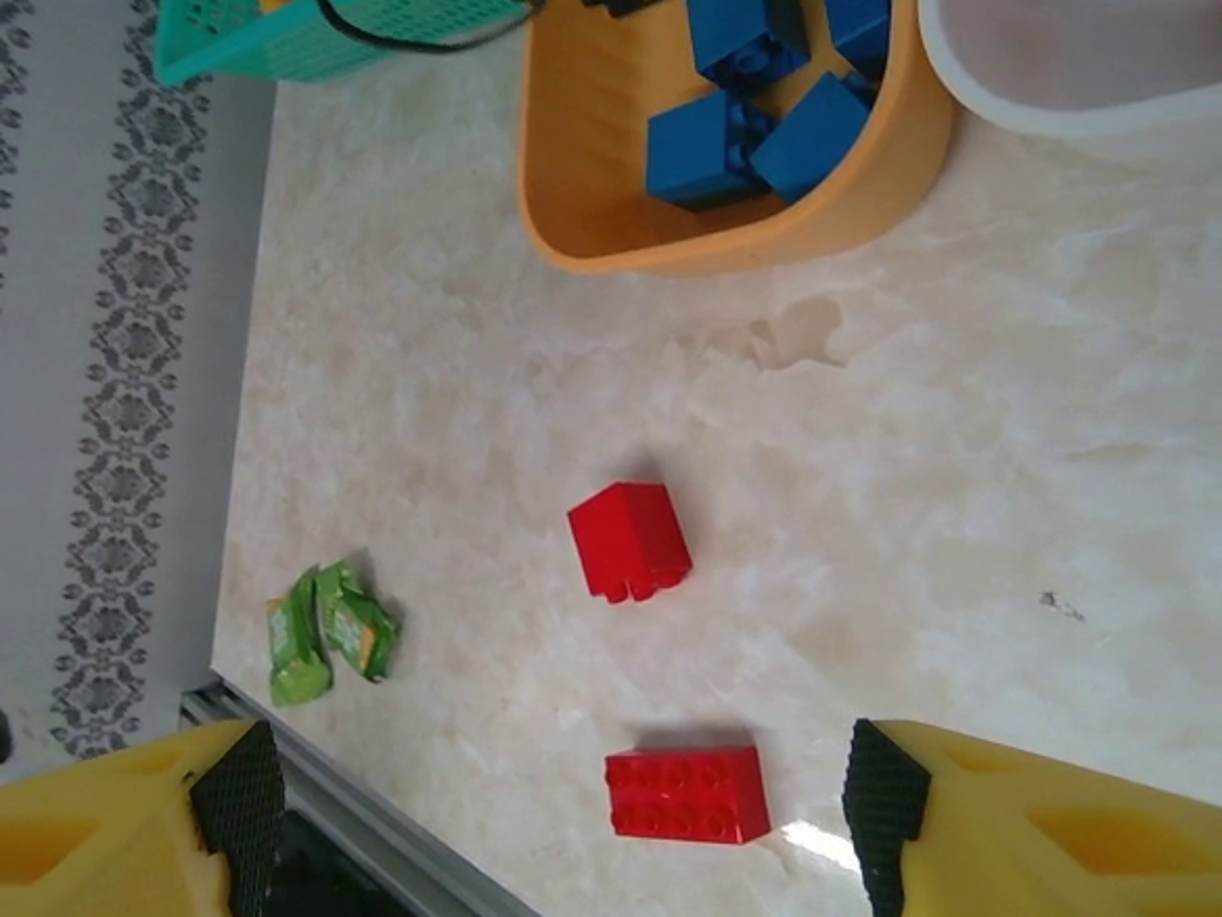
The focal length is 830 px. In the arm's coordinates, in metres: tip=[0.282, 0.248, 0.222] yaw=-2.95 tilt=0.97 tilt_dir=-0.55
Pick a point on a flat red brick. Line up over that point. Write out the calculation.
Flat red brick: pixel (687, 796)
Spot straight below the gripper: (1097, 641)
Offset right in the image ≈ -0.137 m
Offset up in the image ≈ -0.064 m
Image right, in the arm's axes = (cos(yaw), sin(yaw)) = (cos(-2.95), sin(-2.95)) = (-0.982, -0.190)
Image up, in the arm's axes = (-sin(yaw), cos(yaw)) = (0.190, -0.982)
Move = offset right × image right + offset up × image up = -0.137 × (-0.982, -0.190) + (-0.064) × (0.190, -0.982) = (0.122, 0.089) m
Target = tip + move = (0.282, 0.248) + (0.122, 0.089) = (0.404, 0.337) m
Length of the move = √(0.122² + 0.089²) = 0.151 m
Lined up before moving (within 0.02 m)? 0.151 ≥ 0.02, so no
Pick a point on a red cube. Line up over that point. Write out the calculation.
Red cube: pixel (628, 541)
Spot straight below the gripper: (1097, 641)
Offset right in the image ≈ -0.152 m
Offset up in the image ≈ 0.032 m
Image right, in the arm's axes = (cos(yaw), sin(yaw)) = (cos(-2.95), sin(-2.95)) = (-0.982, -0.190)
Image up, in the arm's axes = (-sin(yaw), cos(yaw)) = (0.190, -0.982)
Move = offset right × image right + offset up × image up = -0.152 × (-0.982, -0.190) + 0.032 × (0.190, -0.982) = (0.155, -0.003) m
Target = tip + move = (0.282, 0.248) + (0.155, -0.003) = (0.437, 0.245) m
Length of the move = √(0.155² + (-0.003)²) = 0.155 m
Lined up before moving (within 0.02 m)? 0.155 ≥ 0.02, so no
